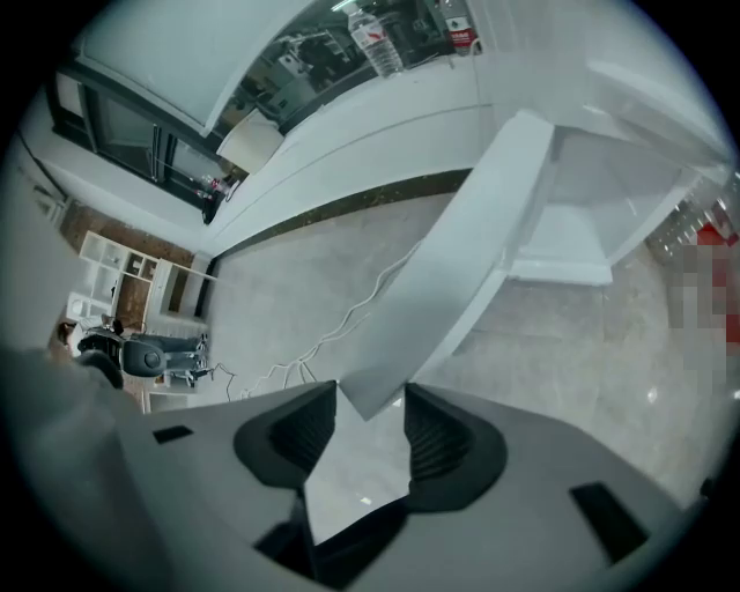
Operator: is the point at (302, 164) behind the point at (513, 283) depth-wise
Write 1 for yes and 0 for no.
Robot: 1
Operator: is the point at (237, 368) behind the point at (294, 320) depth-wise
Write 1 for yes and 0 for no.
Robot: 1
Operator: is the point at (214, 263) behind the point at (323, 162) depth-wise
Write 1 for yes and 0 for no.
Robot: 1
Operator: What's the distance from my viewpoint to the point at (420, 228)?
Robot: 557 mm
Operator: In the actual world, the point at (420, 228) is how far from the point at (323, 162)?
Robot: 406 mm
